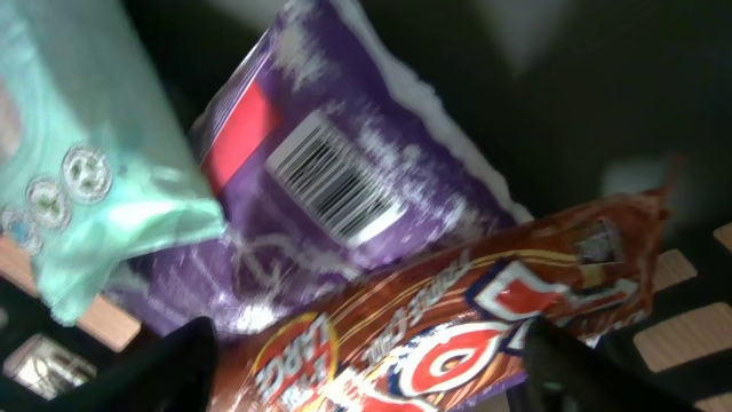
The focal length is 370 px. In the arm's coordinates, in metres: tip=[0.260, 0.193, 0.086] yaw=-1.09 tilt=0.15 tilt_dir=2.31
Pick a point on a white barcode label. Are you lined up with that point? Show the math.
White barcode label: pixel (332, 182)
Spot straight below the gripper: (367, 324)
Gap right in the image ≈ -0.012 m
Gap up in the image ≈ 0.035 m
Image right, in the arm's axes = (cos(yaw), sin(yaw)) = (cos(-1.09), sin(-1.09)) = (0.462, -0.887)
Image up, in the arm's axes = (-sin(yaw), cos(yaw)) = (0.887, 0.462)
Move = gap right × image right + gap up × image up = -0.012 × (0.462, -0.887) + 0.035 × (0.887, 0.462) = (0.026, 0.027) m
Target = tip + move = (0.260, 0.193) + (0.026, 0.027) = (0.286, 0.220) m
Length of the move = √(0.026² + 0.027²) = 0.037 m
Lined up (within 0.02 m)? 0.037 ≥ 0.02, so no
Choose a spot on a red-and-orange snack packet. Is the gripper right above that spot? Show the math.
Red-and-orange snack packet: pixel (459, 326)
Spot straight below the gripper: (367, 324)
Gap right in the image ≈ 0.024 m
Gap up in the image ≈ 0.002 m
Image right, in the arm's axes = (cos(yaw), sin(yaw)) = (cos(-1.09), sin(-1.09)) = (0.462, -0.887)
Image up, in the arm's axes = (-sin(yaw), cos(yaw)) = (0.887, 0.462)
Move = gap right × image right + gap up × image up = 0.024 × (0.462, -0.887) + 0.002 × (0.887, 0.462) = (0.013, -0.020) m
Target = tip + move = (0.260, 0.193) + (0.013, -0.020) = (0.273, 0.173) m
Length of the move = √(0.013² + (-0.020)²) = 0.024 m
Lined up (within 0.02 m)? 0.024 ≥ 0.02, so no
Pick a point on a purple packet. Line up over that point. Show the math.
Purple packet: pixel (378, 149)
Spot straight below the gripper: (367, 324)
Gap right in the image ≈ -0.001 m
Gap up in the image ≈ 0.043 m
Image right, in the arm's axes = (cos(yaw), sin(yaw)) = (cos(-1.09), sin(-1.09)) = (0.462, -0.887)
Image up, in the arm's axes = (-sin(yaw), cos(yaw)) = (0.887, 0.462)
Move = gap right × image right + gap up × image up = -0.001 × (0.462, -0.887) + 0.043 × (0.887, 0.462) = (0.038, 0.021) m
Target = tip + move = (0.260, 0.193) + (0.038, 0.021) = (0.298, 0.214) m
Length of the move = √(0.038² + 0.021²) = 0.043 m
Lined up before moving (within 0.02 m)? 0.043 ≥ 0.02, so no
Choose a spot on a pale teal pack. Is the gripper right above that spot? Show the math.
Pale teal pack: pixel (79, 149)
Spot straight below the gripper: (367, 324)
Gap right in the image ≈ -0.080 m
Gap up in the image ≈ 0.042 m
Image right, in the arm's axes = (cos(yaw), sin(yaw)) = (cos(-1.09), sin(-1.09)) = (0.462, -0.887)
Image up, in the arm's axes = (-sin(yaw), cos(yaw)) = (0.887, 0.462)
Move = gap right × image right + gap up × image up = -0.080 × (0.462, -0.887) + 0.042 × (0.887, 0.462) = (0.000, 0.090) m
Target = tip + move = (0.260, 0.193) + (0.000, 0.090) = (0.260, 0.283) m
Length of the move = √(0.000² + 0.090²) = 0.090 m
Lined up (within 0.02 m)? 0.090 ≥ 0.02, so no
